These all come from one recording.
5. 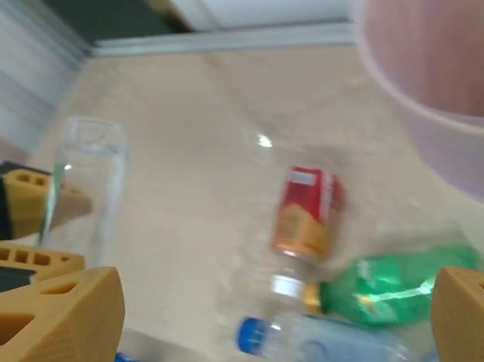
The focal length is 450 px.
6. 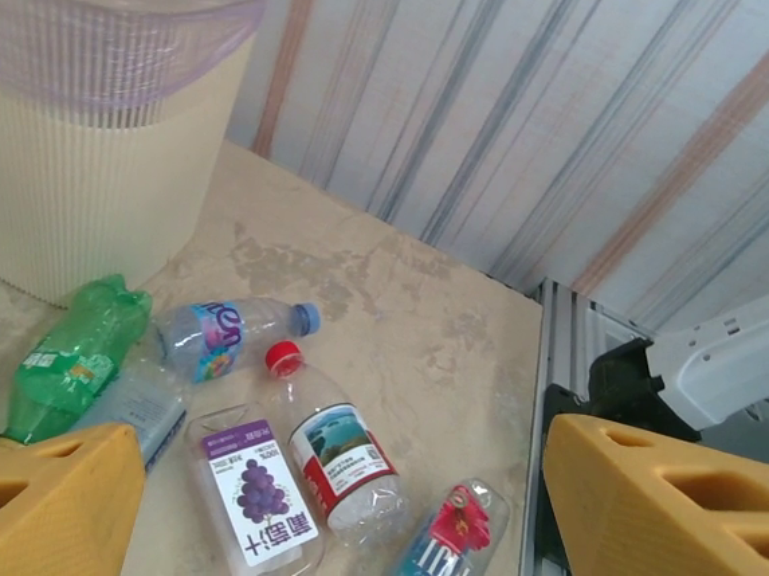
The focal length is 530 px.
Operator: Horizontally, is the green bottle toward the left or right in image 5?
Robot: right
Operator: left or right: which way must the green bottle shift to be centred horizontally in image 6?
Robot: right
